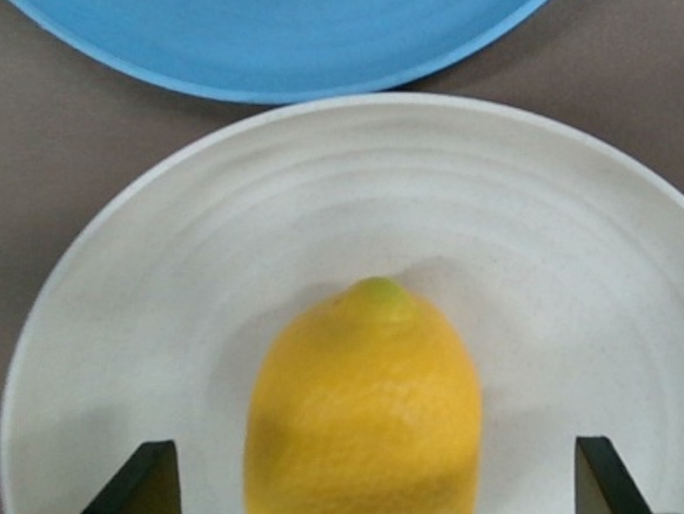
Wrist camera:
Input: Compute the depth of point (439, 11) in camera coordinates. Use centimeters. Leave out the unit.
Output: 16.5
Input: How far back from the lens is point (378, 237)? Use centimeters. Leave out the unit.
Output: 18.9
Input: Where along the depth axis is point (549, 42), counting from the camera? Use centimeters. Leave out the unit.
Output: 17.7
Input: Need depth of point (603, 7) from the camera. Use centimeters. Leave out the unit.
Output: 17.3
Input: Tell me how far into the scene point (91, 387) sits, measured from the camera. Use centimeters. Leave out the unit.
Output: 20.5
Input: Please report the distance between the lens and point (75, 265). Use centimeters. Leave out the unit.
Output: 18.3
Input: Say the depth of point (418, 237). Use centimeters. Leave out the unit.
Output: 18.6
